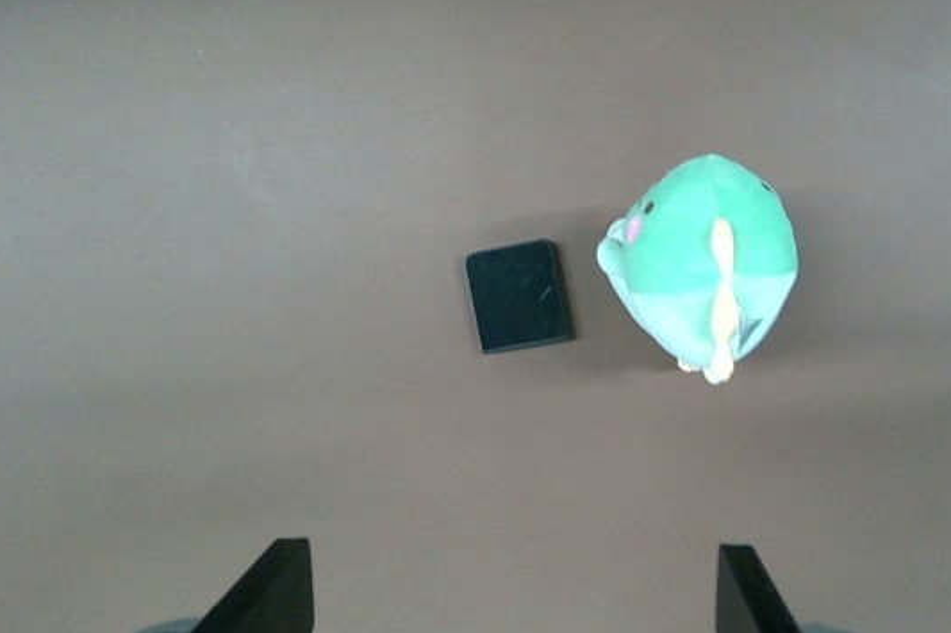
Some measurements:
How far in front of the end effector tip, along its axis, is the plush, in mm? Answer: 226
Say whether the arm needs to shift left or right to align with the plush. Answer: right
